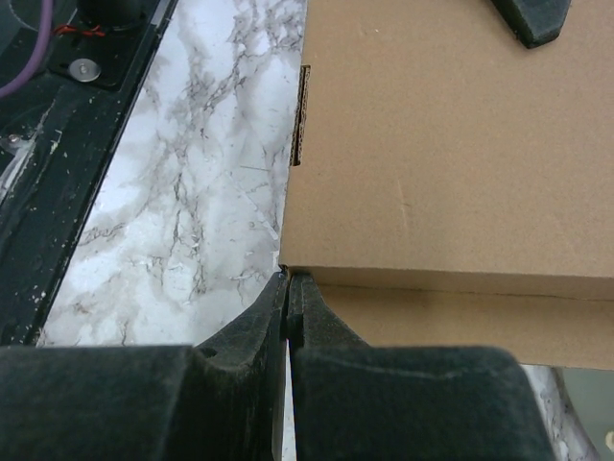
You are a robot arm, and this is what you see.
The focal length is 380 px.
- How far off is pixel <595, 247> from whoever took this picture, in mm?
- 126 millimeters
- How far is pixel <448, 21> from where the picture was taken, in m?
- 0.161 meters
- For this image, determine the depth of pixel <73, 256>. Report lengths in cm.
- 32.6 centimeters
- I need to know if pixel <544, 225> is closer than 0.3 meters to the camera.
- yes
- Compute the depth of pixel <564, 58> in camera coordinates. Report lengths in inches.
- 5.8 inches
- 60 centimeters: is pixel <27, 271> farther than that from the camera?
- no
